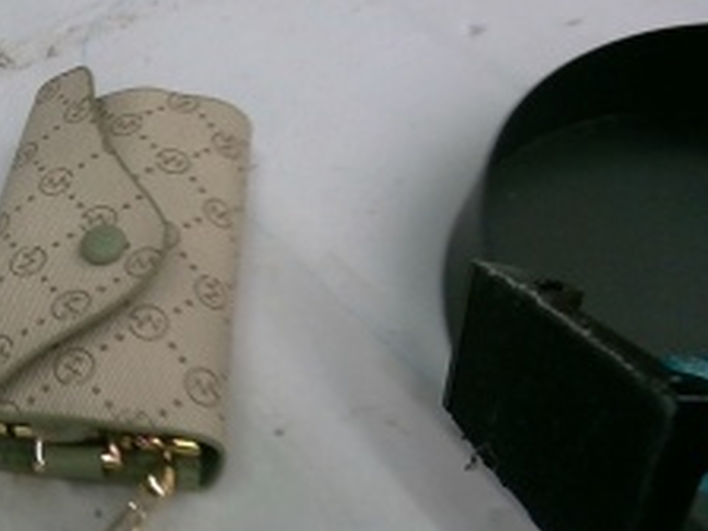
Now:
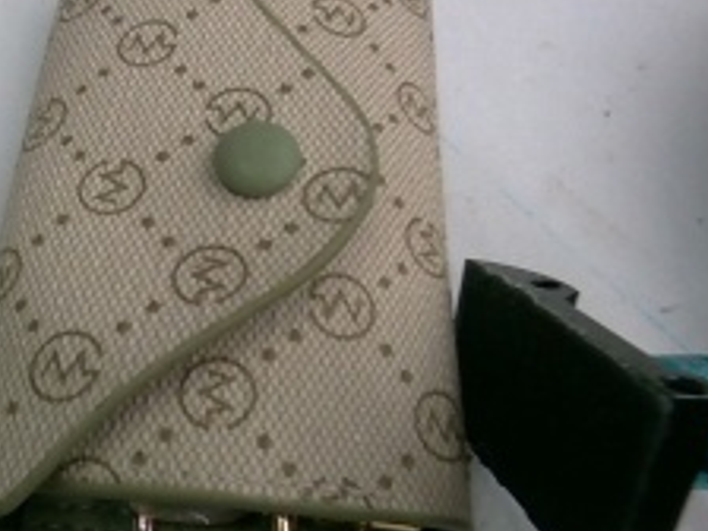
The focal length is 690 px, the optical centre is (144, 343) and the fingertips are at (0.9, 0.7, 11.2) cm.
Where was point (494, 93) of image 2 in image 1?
[299, 199]
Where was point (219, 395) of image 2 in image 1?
[74, 367]
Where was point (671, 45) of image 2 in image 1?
[420, 167]
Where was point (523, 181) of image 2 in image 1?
[310, 254]
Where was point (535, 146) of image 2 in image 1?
[321, 233]
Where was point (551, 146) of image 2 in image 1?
[332, 233]
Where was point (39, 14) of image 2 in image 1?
[8, 158]
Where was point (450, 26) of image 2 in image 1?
[276, 158]
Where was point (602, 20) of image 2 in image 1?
[377, 151]
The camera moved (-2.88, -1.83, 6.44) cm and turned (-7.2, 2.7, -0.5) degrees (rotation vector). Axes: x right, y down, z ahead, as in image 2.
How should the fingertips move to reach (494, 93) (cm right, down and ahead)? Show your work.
Match in image 1: (299, 199)
Lens distortion: small
Without the rotation = (299, 199) rotated by (7.2, -2.7, 0.5) degrees = (272, 109)
Shift in x = 272 - 494 = -222 px
Pixels from centre = 272 - 144 = 128 px
Depth = (focal length · move right - pixels from centre · move ahead) / shift = (690 · (-2.88) - 128 · 6.44) / (-222) = (-1987.2 - 824.32) / (-222) = -2811.52 / (-222) = 12.7 cm
Right of the camera = (x - centre x) · depth / focal length = (494 - 144) · 12.7 / 690 = 6.4 cm
Down from the camera = (y - centre y) · depth / focal length = (93 - 343) · 12.7 / 690 = -4.6 cm
From the fingertips = (right, down, depth) - fingertips = (6.4, -4.6, 12.7) - (0.9, 0.7, 11.2) = (5.5, -5.3, 1.5) cm
Between the fingers? no
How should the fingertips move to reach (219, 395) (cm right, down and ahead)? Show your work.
Match in image 1: (74, 367)
Lens distortion: small
Without the rotation = (74, 367) rotated by (7.2, -2.7, 0.5) degrees = (41, 279)
Shift in x = 41 - 219 = -178 px
Pixels from centre = 41 - 144 = -103 px
Depth = (focal length · move right - pixels from centre · move ahead) / shift = (690 · (-2.88) - (-103) · 6.44) / (-178) = (-1987.2 - (-663.32)) / (-178) = -1323.88 / (-178) = 7.4 cm
Right of the camera = (x - centre x) · depth / focal length = (219 - 144) · 7.4 / 690 = 0.8 cm
Down from the camera = (y - centre y) · depth / focal length = (395 - 343) · 7.4 / 690 = 0.6 cm
From the fingertips = (right, down, depth) - fingertips = (0.8, 0.6, 7.4) - (0.9, 0.7, 11.2) = (-0.1, -0.1, -3.8) cm
Between the fingers? maybe
